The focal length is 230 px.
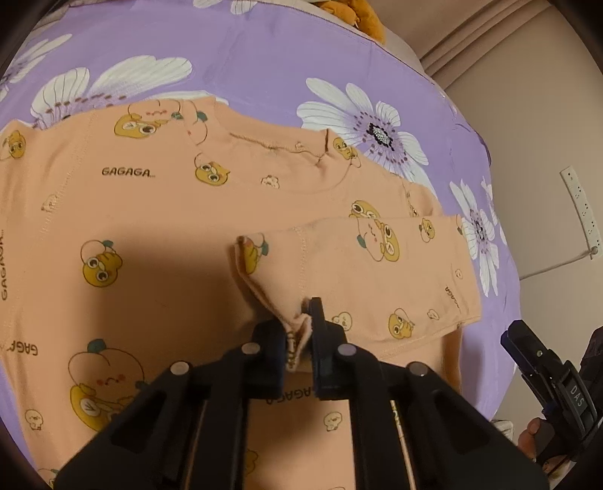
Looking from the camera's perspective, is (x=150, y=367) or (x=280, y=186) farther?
(x=280, y=186)

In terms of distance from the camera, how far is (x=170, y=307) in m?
0.091

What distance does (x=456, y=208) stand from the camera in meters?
0.322

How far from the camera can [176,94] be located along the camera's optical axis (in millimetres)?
137

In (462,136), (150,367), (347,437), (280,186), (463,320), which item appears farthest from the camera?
(462,136)

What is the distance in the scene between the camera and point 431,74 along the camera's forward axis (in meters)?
0.969

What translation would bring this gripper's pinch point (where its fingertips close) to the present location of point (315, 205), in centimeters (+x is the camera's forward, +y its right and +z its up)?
(2.8, 0.9, 6.3)

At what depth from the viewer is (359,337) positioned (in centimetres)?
13.1

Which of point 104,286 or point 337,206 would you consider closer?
point 104,286

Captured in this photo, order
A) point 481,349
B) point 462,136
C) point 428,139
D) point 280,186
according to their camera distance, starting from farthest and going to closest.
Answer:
1. point 462,136
2. point 428,139
3. point 481,349
4. point 280,186

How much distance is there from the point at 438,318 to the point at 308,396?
136 mm

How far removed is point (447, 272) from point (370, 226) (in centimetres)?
11.0

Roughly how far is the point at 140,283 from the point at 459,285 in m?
0.274

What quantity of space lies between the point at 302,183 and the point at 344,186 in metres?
0.041

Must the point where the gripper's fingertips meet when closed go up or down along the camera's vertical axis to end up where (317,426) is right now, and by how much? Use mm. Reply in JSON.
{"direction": "down", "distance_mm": 63}

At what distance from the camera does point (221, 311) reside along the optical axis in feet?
0.337

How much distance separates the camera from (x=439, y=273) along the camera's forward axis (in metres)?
0.199

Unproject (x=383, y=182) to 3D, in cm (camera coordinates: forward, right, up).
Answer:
(21.5, 8.0, 6.4)

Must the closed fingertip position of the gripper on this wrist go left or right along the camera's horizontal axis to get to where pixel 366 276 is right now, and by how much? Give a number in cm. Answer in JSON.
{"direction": "right", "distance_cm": 4.4}

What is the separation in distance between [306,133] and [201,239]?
0.137m

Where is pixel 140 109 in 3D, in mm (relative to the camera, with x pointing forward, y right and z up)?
(113, -115, 98)

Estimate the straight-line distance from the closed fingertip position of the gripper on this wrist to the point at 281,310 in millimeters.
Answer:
28

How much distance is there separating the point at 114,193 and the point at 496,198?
138.9 cm

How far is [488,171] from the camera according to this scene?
23.51 inches

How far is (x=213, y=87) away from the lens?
15.9 cm

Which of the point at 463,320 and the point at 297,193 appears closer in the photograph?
the point at 297,193

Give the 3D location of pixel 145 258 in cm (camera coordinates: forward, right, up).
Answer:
(9.2, -7.5, -0.6)
